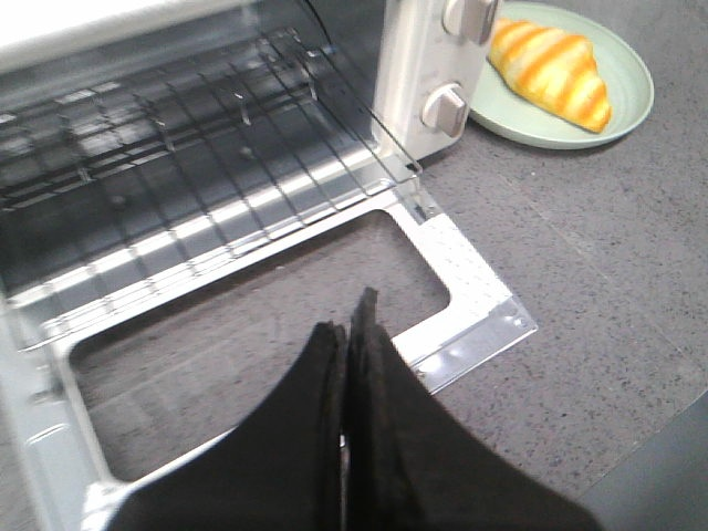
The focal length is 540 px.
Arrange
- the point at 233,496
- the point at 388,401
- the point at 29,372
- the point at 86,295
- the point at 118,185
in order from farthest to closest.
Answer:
the point at 118,185
the point at 86,295
the point at 29,372
the point at 388,401
the point at 233,496

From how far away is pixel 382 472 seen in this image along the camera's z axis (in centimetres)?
7.1

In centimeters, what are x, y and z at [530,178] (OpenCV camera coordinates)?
(14.8, -5.2, 45.8)

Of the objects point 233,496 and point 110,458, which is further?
point 110,458

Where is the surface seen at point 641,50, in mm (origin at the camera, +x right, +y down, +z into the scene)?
(301, -200, 575)

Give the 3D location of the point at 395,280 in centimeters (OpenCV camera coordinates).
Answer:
(2.9, 2.8, 39.0)

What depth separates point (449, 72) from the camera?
0.36 meters

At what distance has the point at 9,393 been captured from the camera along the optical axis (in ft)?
0.95

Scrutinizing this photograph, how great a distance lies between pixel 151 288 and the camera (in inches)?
12.96

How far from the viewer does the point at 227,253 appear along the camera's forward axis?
13.67 inches

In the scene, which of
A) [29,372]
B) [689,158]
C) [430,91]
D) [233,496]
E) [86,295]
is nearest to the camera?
[233,496]

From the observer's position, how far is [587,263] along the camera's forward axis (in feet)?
1.34

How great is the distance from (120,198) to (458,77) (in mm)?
250

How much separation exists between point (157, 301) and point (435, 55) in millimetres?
226

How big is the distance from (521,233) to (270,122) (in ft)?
0.71

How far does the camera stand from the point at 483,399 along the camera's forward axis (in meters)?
0.34

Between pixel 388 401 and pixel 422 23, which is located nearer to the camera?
pixel 388 401

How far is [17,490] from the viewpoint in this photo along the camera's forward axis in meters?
0.30

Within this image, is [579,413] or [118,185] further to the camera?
[118,185]

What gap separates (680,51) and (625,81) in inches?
4.55

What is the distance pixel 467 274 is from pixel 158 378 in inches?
8.06

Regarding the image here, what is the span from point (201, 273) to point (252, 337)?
0.06 metres

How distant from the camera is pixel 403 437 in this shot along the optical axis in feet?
0.24
